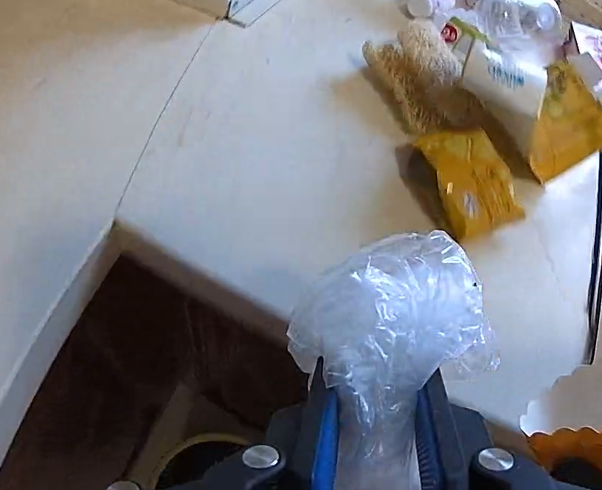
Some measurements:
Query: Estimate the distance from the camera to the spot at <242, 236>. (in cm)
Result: 24.9 centimeters
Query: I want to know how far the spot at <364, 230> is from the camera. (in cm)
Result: 26.6 centimeters
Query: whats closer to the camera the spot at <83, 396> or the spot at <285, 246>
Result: the spot at <285, 246>
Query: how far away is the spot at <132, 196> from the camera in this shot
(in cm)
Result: 24.7 centimeters
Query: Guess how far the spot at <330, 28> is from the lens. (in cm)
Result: 34.6 centimeters
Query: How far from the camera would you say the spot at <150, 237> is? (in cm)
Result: 23.9 centimeters
